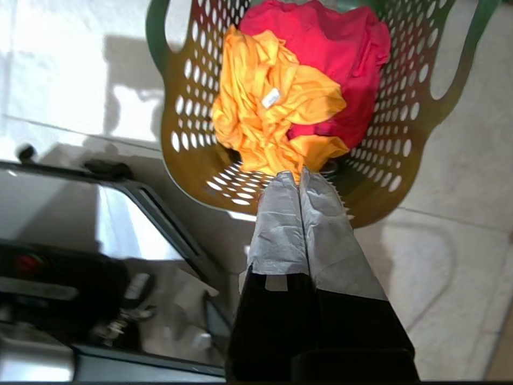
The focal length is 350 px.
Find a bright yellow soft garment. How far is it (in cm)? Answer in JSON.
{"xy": [263, 72], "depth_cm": 45.5}
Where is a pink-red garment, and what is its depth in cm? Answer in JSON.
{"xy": [338, 42], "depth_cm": 47.1}
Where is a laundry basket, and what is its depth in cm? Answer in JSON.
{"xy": [373, 177], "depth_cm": 45.7}
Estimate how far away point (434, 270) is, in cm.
65.8
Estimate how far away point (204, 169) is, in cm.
43.8
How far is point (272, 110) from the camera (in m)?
0.486
